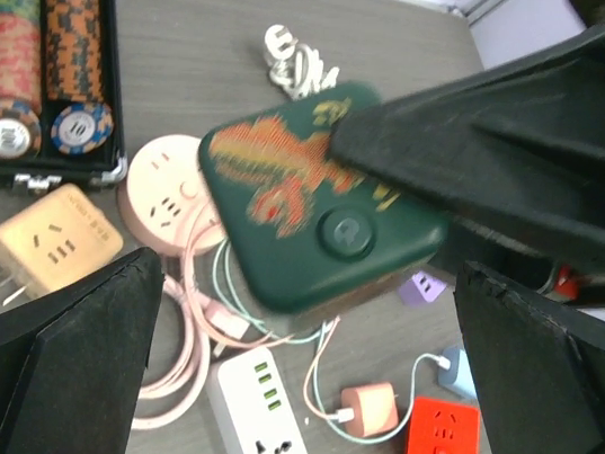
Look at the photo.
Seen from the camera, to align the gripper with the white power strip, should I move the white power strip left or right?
Right
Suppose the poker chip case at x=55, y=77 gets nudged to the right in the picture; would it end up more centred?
Yes
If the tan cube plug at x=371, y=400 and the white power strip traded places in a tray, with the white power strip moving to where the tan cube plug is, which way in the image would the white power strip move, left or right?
Right
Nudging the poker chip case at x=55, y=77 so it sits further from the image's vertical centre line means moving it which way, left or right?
Left
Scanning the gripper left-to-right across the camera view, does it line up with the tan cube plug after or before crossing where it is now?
After
